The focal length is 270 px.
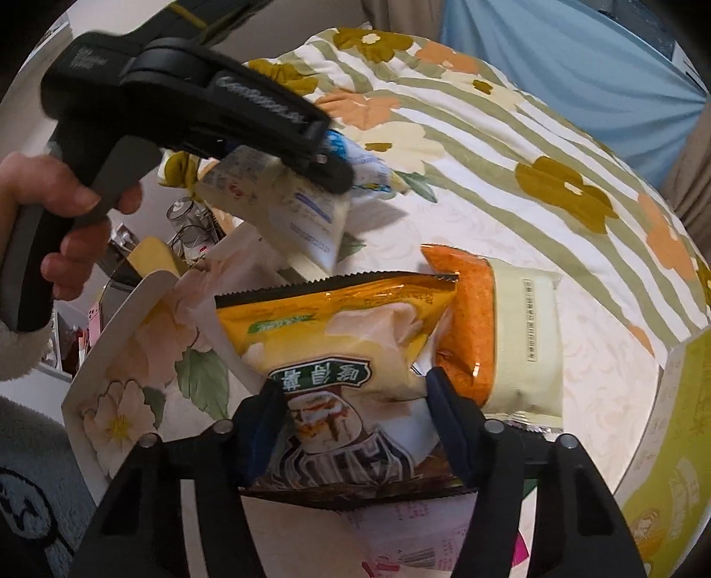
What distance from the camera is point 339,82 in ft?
2.12

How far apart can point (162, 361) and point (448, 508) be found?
22.9cm

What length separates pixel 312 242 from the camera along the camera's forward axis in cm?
13.8

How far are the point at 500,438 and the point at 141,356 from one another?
255 millimetres

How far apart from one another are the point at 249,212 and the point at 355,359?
9.5cm

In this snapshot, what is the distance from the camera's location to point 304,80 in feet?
2.03

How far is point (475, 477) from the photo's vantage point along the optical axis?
5.8 centimetres

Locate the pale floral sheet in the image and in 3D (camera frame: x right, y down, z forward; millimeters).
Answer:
(467, 222), at (94, -68, 212)

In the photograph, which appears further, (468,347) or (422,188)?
(422,188)

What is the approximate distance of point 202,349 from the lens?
18.0 cm

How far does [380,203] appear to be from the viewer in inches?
8.70

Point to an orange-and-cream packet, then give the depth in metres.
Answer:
[502,337], 0.113 metres

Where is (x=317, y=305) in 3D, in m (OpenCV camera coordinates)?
(-0.015, 0.001, 0.106)

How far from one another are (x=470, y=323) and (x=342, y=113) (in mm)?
729

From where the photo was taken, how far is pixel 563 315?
16.6 cm

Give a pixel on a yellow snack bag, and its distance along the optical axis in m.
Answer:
(342, 351), 0.090 m

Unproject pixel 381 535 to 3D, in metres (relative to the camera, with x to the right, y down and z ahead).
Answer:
(0.014, 0.137, 0.117)

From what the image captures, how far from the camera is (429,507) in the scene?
0.386 ft

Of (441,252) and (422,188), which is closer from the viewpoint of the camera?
(441,252)

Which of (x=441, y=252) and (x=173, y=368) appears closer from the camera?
(x=441, y=252)
